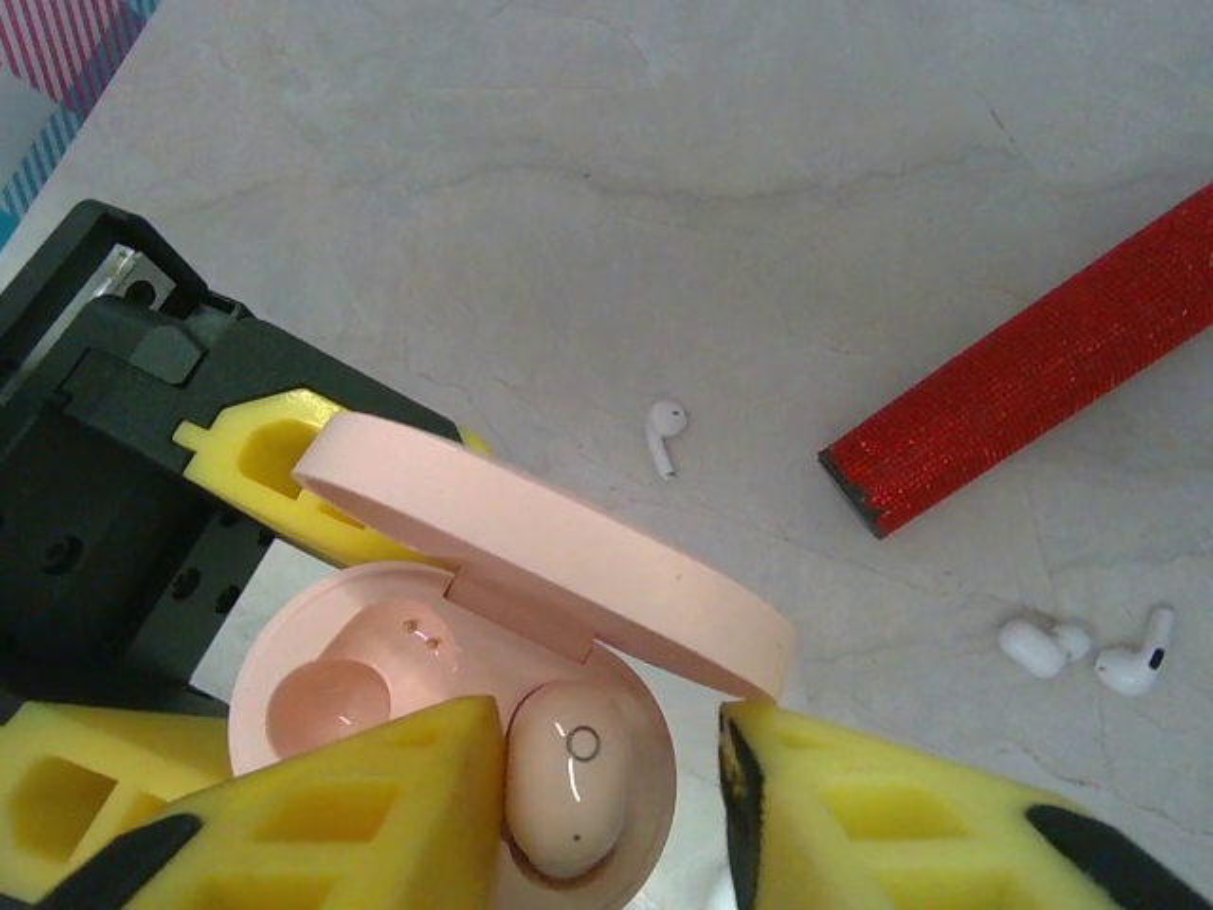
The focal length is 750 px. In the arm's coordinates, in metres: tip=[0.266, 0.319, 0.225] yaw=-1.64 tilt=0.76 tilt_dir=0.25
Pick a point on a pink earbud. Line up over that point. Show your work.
Pink earbud: at (569, 768)
Spot straight below the gripper: (609, 738)
Offset right in the image ≈ -0.003 m
Offset up in the image ≈ -0.003 m
Image right, in the arm's axes = (cos(yaw), sin(yaw)) = (cos(-1.64), sin(-1.64)) = (-0.069, -0.998)
Image up, in the arm's axes = (-sin(yaw), cos(yaw)) = (0.998, -0.069)
Move = offset right × image right + offset up × image up = -0.003 × (-0.069, -0.998) + (-0.003) × (0.998, -0.069) = (-0.003, 0.003) m
Target = tip + move = (0.266, 0.319) + (-0.003, 0.003) = (0.263, 0.322) m
Distance to move = √((-0.003)² + 0.003²) = 0.004 m
Lined up to begin with (within 0.02 m)? 0.004 < 0.02, so yes
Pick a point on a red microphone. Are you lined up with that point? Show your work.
Red microphone: at (1024, 389)
Spot straight below the gripper: (609, 738)
Offset right in the image ≈ 0.096 m
Offset up in the image ≈ 0.094 m
Image right, in the arm's axes = (cos(yaw), sin(yaw)) = (cos(-1.64), sin(-1.64)) = (-0.069, -0.998)
Image up, in the arm's axes = (-sin(yaw), cos(yaw)) = (0.998, -0.069)
Move = offset right × image right + offset up × image up = 0.096 × (-0.069, -0.998) + 0.094 × (0.998, -0.069) = (0.087, -0.102) m
Target = tip + move = (0.266, 0.319) + (0.087, -0.102) = (0.353, 0.217) m
Distance to move = √(0.087² + (-0.102)²) = 0.134 m
Lined up (within 0.02 m)? 0.134 ≥ 0.02, so no
